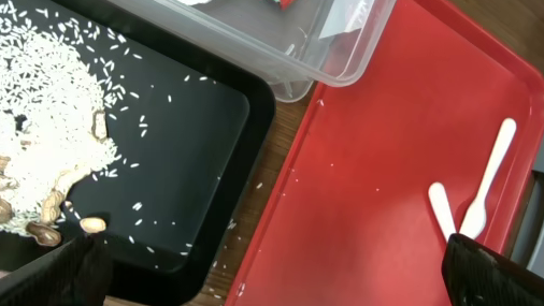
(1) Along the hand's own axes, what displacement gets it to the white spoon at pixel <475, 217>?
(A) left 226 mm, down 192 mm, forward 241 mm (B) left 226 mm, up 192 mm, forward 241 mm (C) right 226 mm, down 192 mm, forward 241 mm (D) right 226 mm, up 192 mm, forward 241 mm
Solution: (C)
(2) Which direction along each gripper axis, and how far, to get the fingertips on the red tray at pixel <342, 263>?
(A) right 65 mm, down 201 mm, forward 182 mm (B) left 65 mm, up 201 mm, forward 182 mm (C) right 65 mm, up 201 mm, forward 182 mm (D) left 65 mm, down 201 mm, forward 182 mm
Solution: (A)
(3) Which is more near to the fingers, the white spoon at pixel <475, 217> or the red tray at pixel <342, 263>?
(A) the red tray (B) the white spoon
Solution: (A)
